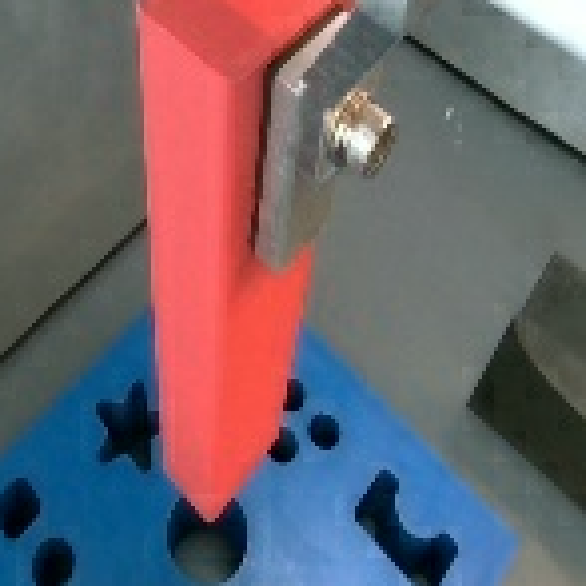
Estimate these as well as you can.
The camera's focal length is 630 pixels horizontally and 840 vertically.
### Give me the range from the camera to point x=169, y=41. Answer in cm.
11.6

### Give me the range from the camera to point x=173, y=312. Answer in cm.
16.8

### Give me the range from the camera to point x=197, y=185. Answer in cm.
13.2

### Give me the range from the camera to point x=308, y=432. Answer in cm.
37.6

### Give me the range from the camera to point x=380, y=229. Answer in cm.
51.9

### Give me the range from the camera to point x=205, y=464. Answer in cm.
20.2

### Depth to point x=412, y=552, please. Answer in cm.
35.8

